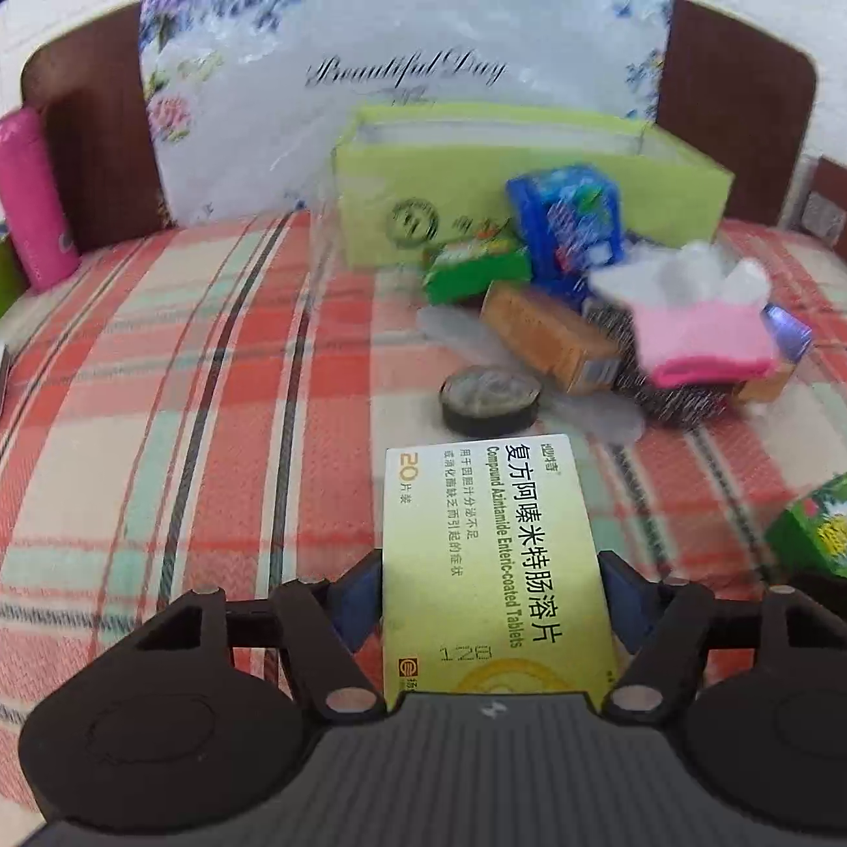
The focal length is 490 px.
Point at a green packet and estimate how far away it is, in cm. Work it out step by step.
Location: (457, 269)
Edges: (423, 279), (527, 252)
Apparent span = √((527 − 423)² + (279 − 252)²) = 107 px
True span ≈ 6.0 cm
Distance = focal length × true span ÷ apparent span = 490 × 6.0 ÷ 107 = 27.5 cm
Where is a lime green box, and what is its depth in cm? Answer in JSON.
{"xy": [421, 178], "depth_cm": 26.4}
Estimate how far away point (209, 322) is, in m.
0.264
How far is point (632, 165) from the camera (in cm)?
27.2
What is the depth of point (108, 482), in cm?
18.4
